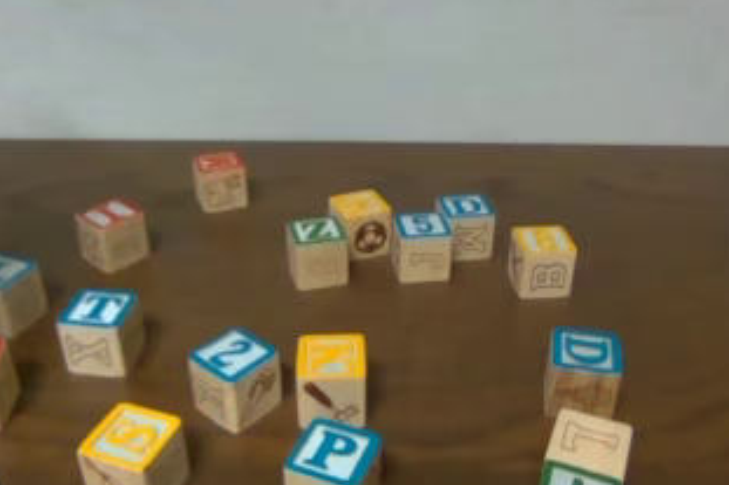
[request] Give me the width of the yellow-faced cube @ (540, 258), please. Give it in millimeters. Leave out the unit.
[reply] 37
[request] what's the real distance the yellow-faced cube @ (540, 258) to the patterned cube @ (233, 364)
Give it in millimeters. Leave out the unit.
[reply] 185
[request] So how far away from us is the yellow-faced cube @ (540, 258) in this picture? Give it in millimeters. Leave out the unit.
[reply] 427
